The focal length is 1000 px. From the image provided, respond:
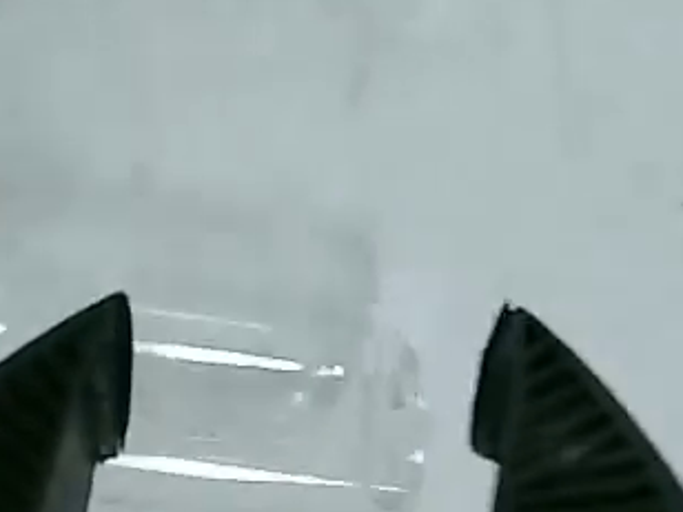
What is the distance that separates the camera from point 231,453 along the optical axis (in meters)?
0.23

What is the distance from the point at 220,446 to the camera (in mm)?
224

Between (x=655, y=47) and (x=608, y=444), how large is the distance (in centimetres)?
12.0

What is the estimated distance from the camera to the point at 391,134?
0.20 metres

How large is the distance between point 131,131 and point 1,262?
0.125 ft

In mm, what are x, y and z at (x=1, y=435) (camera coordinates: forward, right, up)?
(106, -37, -20)

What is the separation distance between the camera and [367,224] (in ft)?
0.68

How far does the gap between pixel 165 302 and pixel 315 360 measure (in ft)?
0.12

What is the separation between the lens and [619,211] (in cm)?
22.0

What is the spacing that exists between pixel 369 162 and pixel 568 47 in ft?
0.15

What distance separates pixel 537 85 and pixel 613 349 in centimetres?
6.6

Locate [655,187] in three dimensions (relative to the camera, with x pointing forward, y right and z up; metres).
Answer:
(0.219, 0.065, 0.015)

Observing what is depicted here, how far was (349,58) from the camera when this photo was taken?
19.3 centimetres

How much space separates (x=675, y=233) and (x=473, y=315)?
4.6cm

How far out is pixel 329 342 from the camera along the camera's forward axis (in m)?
0.22

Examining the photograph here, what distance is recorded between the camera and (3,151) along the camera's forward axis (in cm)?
18.8

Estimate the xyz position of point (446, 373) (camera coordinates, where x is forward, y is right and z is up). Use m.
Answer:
(0.228, 0.023, -0.026)

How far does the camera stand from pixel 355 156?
7.91 inches
